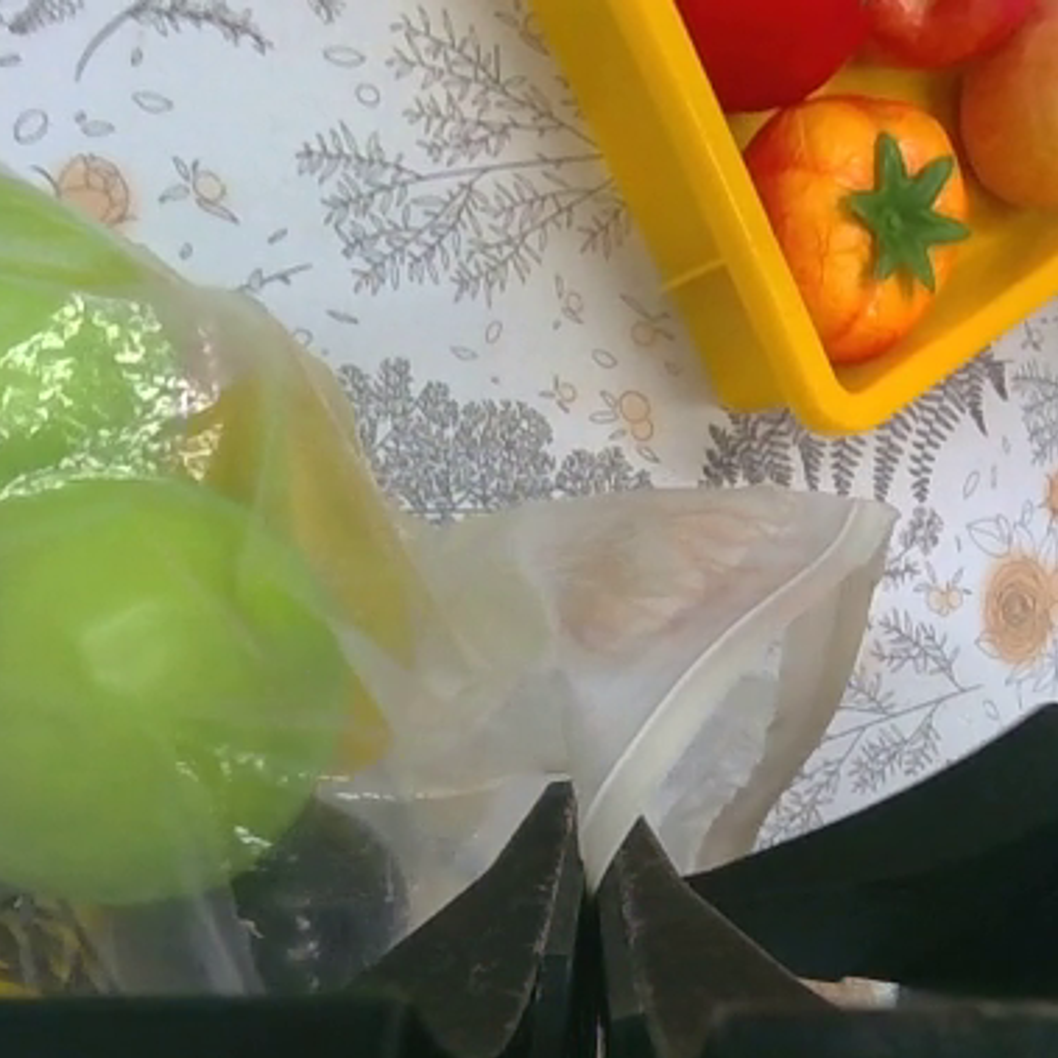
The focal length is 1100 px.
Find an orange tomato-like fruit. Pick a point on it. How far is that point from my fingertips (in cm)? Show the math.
Where the fingertips would meet: pixel (590, 812), depth ~ 14.9 cm
Orange tomato-like fruit: pixel (855, 174), depth ~ 31.1 cm
Ahead = object depth - fingertip depth = 31.1 - 14.9 = 16.2 cm
Right of the fingertips ~ 7.4 cm
Down from the fingertips ~ -16.3 cm
Total distance = sqrt(ahead**2 + right**2 + down**2) = sqrt(16.2**2 + 7.4**2 + (-16.3)**2) = 24.1 cm
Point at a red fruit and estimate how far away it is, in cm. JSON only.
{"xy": [769, 54], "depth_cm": 30.9}
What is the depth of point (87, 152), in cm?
27.3
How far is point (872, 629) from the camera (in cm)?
41.1
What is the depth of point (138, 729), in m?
0.204
